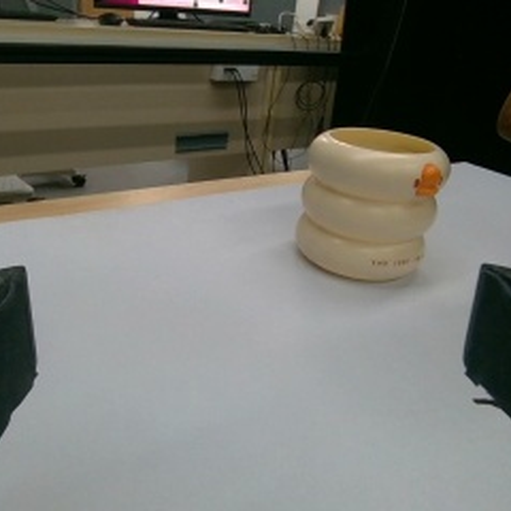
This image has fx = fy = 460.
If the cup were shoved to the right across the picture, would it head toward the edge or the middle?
the edge
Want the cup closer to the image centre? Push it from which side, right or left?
right
